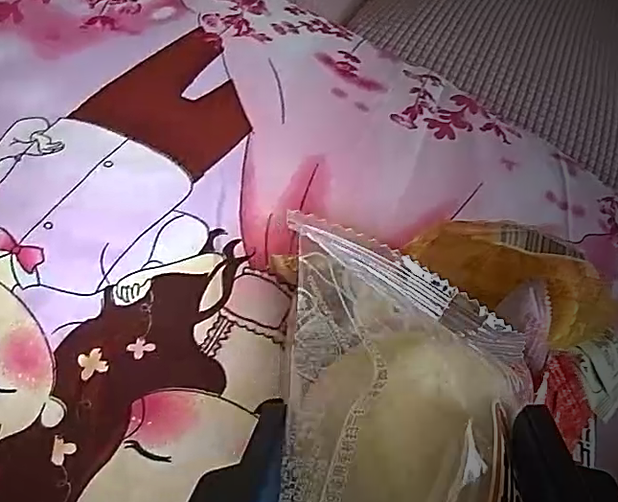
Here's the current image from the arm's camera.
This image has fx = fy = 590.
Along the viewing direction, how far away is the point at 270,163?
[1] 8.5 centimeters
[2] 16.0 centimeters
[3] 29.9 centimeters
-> [3]
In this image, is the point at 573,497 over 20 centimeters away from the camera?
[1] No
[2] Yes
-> [1]
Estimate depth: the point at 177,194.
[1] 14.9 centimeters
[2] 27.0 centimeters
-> [2]
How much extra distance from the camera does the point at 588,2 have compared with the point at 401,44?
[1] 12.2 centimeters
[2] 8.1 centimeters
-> [1]
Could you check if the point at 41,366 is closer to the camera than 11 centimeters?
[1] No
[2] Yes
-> [1]
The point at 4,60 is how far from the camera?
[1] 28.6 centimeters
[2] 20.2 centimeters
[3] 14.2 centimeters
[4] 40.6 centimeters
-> [1]
